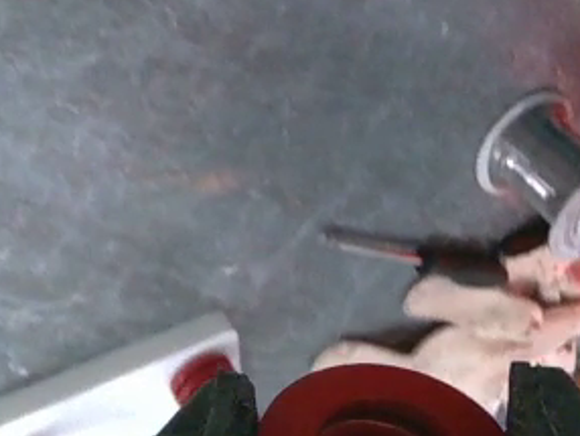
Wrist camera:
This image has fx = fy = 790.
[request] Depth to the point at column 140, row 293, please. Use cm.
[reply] Approximately 33.7cm.
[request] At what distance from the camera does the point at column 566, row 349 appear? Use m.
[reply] 0.540m.
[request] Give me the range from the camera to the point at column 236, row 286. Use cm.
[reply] Depth: 36.0cm.
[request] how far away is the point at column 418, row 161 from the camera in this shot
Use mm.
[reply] Looks like 364mm.
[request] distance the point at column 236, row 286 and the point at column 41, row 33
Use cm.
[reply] I get 15.0cm.
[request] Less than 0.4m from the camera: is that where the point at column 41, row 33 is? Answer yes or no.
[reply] yes
